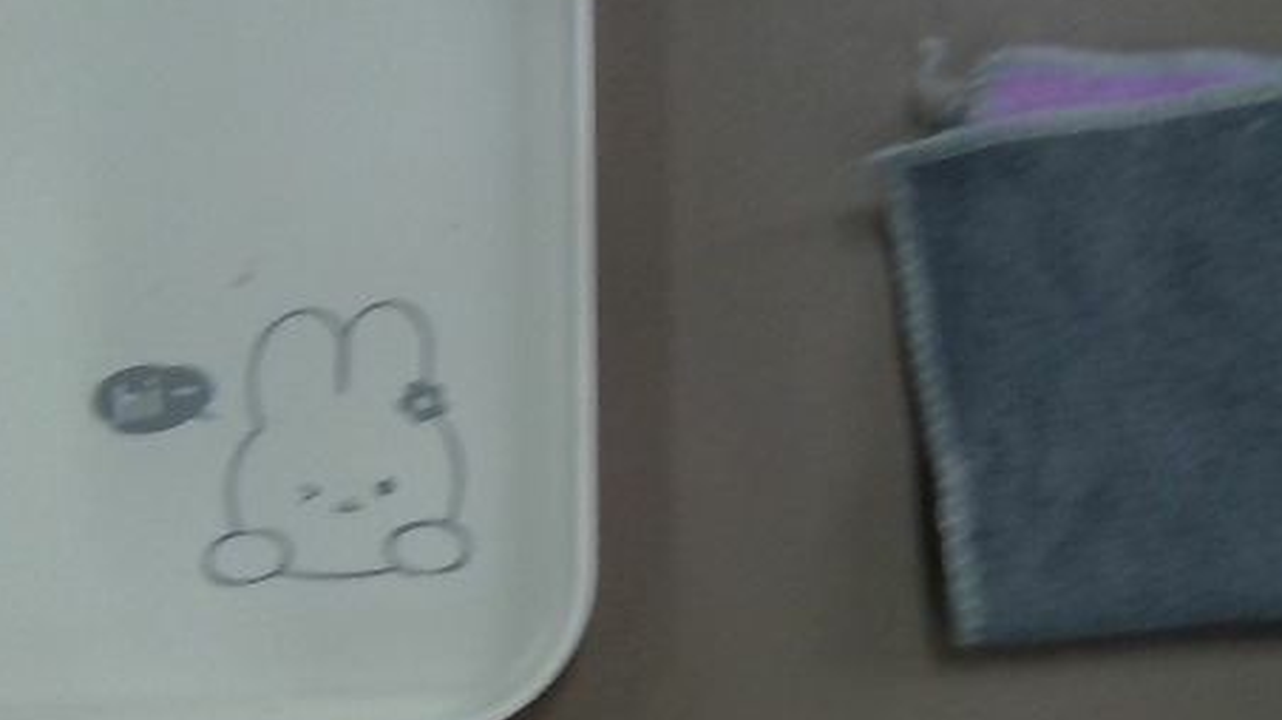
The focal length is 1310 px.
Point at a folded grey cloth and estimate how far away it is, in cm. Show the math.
Location: (1218, 358)
Opposite edges: (1166, 52), (1245, 627)
Size in pixels = √((1245 − 1166)² + (627 − 52)²) = 580 px
Actual size ≈ 12.6 cm
Depth = focal length × actual size / size in pixels = 1310 × 12.6 / 580 = 28.5 cm
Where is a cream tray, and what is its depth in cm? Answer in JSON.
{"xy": [185, 279], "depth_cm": 30.5}
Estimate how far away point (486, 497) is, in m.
0.29
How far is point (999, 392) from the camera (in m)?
0.28
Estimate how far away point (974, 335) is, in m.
0.28
